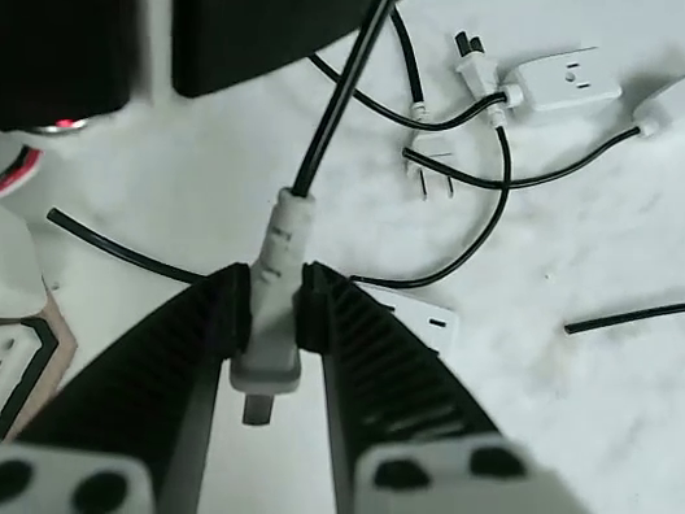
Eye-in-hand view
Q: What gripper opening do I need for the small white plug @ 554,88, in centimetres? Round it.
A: about 3 centimetres
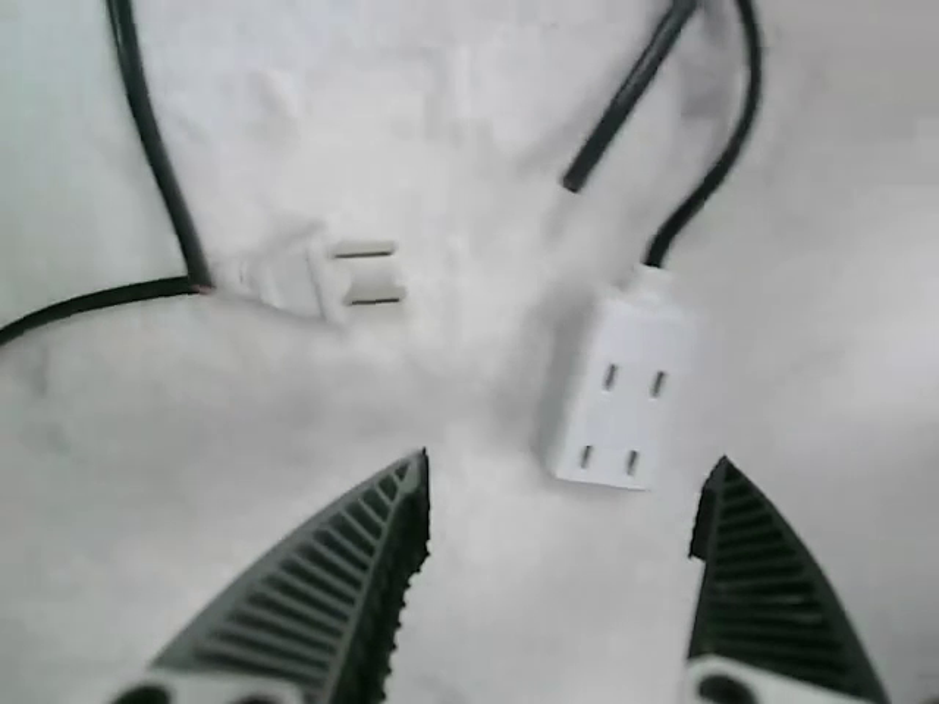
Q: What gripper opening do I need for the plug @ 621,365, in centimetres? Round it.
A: about 3 centimetres
